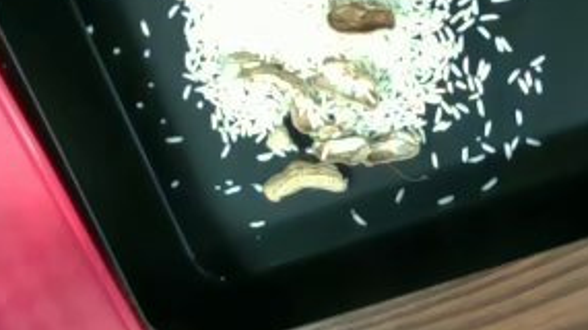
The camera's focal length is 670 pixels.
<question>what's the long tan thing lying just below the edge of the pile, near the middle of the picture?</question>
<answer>It looks like a peanut shell.</answer>
<question>How much deeper does pixel (x=31, y=314) sit in the image than the black tray seen at (x=518, y=242)?</question>
<answer>0.066m</answer>
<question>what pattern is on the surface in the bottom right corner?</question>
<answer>Wood grain lines</answer>
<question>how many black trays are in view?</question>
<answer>Just one</answer>
